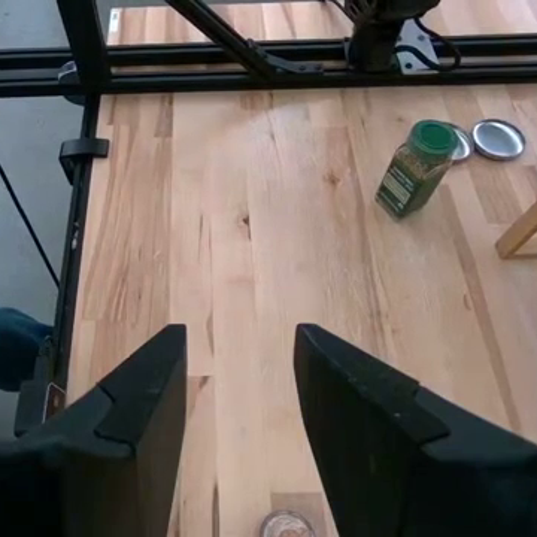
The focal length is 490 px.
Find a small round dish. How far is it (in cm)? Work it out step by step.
Pixel: (497, 136)
Endpoints: (473, 140), (525, 140)
Size in pixels = 525 - 473 = 52 px
Real size ≈ 6.2 cm
Distance from the camera = focal length · real size / size in pixels = 490 · 6.2 / 52 = 58.4 cm
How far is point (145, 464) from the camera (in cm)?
6.2
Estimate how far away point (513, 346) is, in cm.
46.5
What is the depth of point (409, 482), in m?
0.06
